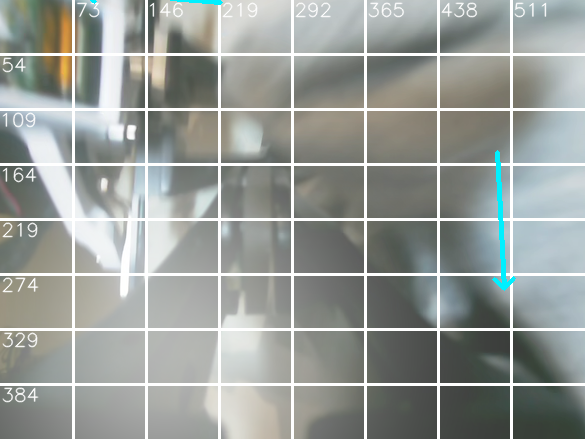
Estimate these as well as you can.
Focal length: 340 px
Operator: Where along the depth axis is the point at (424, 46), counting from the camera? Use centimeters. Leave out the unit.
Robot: 17.0
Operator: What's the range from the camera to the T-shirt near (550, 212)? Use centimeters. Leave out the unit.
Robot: 13.9
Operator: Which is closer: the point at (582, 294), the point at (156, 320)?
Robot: point at (156, 320)
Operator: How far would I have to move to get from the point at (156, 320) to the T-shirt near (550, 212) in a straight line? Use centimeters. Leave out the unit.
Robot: 14.8
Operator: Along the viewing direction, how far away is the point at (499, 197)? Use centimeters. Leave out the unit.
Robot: 14.2
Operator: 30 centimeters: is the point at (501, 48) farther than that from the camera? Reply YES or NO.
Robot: NO.
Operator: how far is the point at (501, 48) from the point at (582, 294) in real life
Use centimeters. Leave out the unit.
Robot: 10.4
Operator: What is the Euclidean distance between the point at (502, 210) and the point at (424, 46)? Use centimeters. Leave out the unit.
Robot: 8.6
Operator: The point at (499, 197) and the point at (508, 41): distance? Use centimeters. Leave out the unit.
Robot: 6.9
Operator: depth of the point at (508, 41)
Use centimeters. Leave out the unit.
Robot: 15.3
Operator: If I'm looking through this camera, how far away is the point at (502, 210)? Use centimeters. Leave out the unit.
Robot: 14.1
